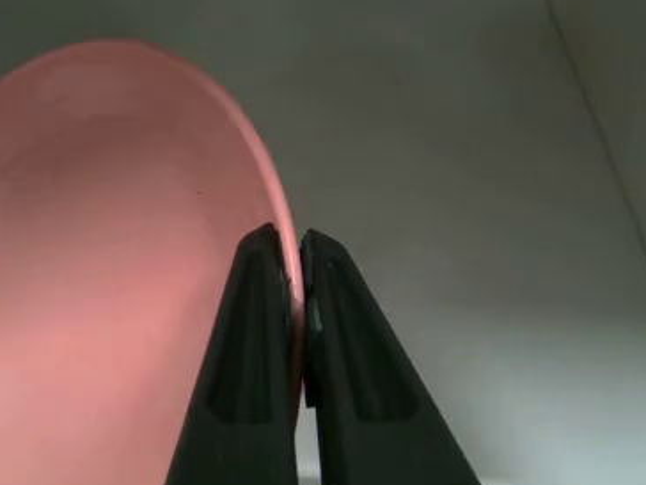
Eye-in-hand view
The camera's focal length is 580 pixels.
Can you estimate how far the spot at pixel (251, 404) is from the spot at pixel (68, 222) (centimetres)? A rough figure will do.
Approx. 11 centimetres
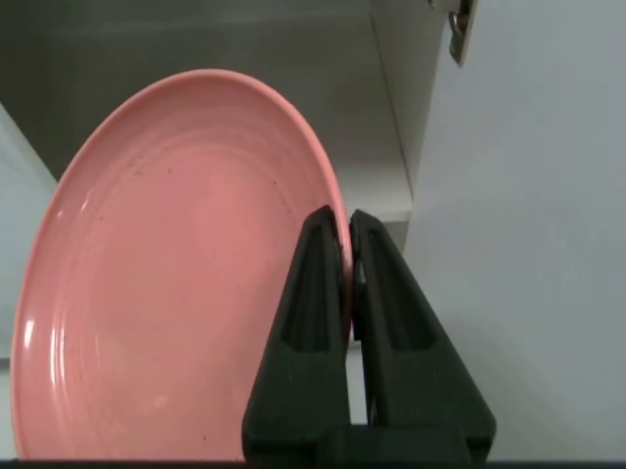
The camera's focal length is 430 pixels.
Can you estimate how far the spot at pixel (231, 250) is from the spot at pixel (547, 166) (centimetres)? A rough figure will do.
Approx. 17 centimetres
